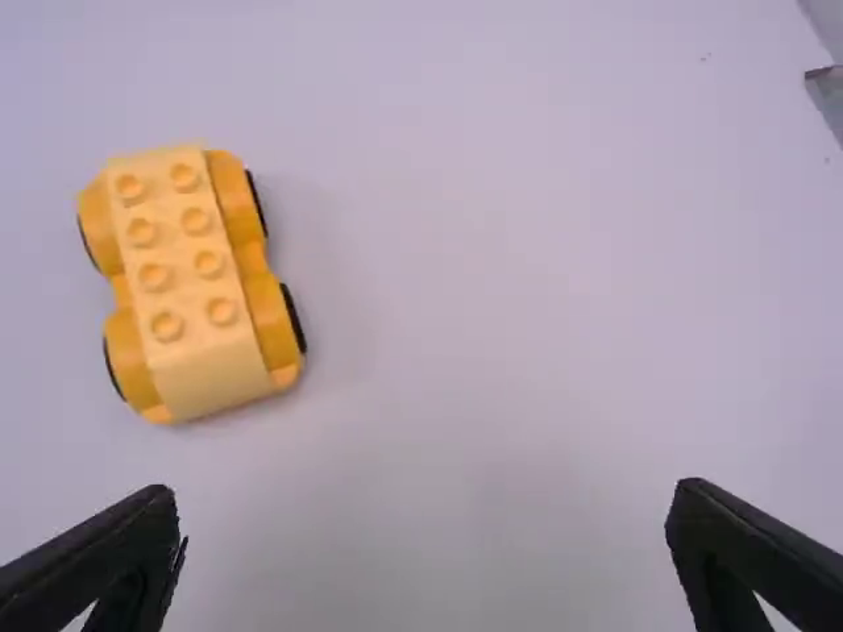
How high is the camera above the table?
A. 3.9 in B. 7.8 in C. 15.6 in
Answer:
B. 7.8 in
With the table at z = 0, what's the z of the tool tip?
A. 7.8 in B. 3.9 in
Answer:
B. 3.9 in
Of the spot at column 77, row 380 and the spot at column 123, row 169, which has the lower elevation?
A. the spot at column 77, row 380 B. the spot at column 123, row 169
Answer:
A. the spot at column 77, row 380
